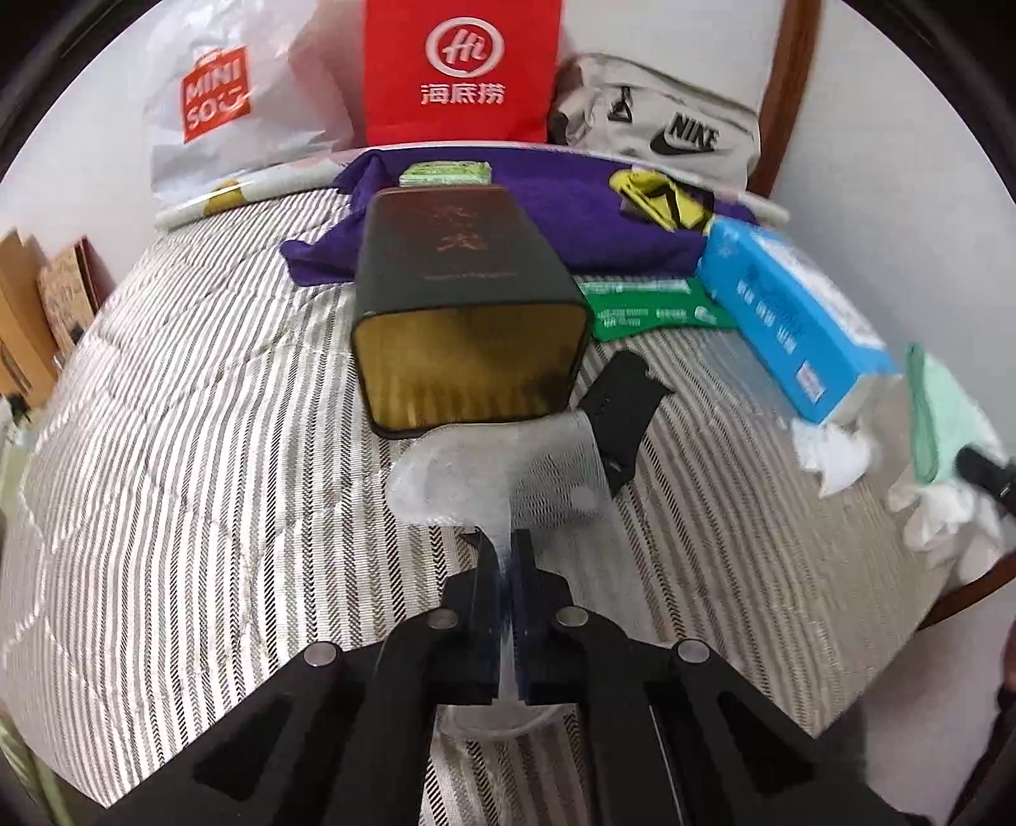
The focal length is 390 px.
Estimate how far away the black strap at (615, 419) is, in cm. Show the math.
Real size ≈ 3.4 cm
Edge pixels: (578, 402), (645, 434)
Size in pixels = √((645 − 578)² + (434 − 402)²) = 74 px
Depth = focal length × real size / size in pixels = 390 × 3.4 / 74 = 17.9 cm
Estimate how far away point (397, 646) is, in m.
0.068
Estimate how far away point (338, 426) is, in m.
0.155
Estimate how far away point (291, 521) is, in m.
0.130
